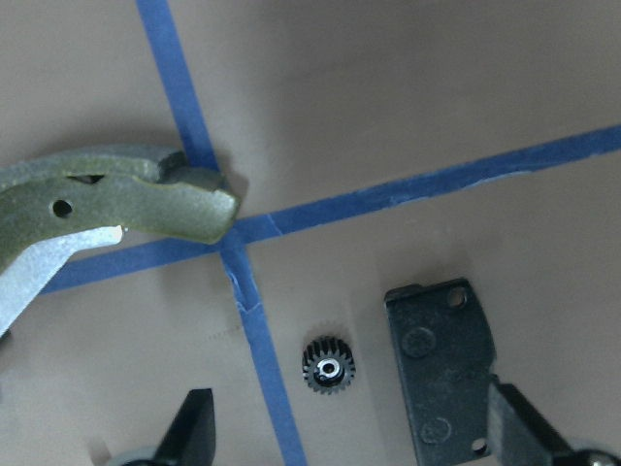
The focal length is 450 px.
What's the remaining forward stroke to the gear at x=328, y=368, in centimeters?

2.8cm along the approach axis.

